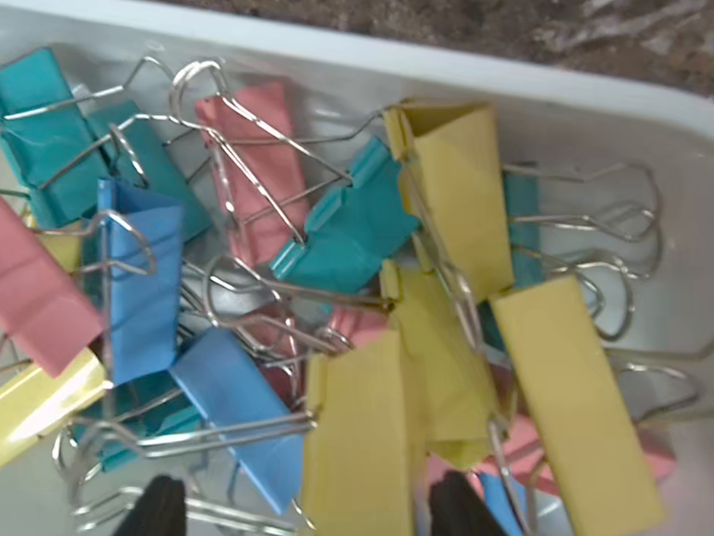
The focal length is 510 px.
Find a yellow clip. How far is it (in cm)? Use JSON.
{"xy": [554, 347], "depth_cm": 10.5}
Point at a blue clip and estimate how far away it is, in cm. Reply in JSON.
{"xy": [357, 226], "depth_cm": 15.3}
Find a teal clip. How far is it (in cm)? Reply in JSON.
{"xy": [42, 138], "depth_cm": 16.8}
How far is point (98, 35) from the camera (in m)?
0.160
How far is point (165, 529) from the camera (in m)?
0.083
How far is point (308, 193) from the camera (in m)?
0.160
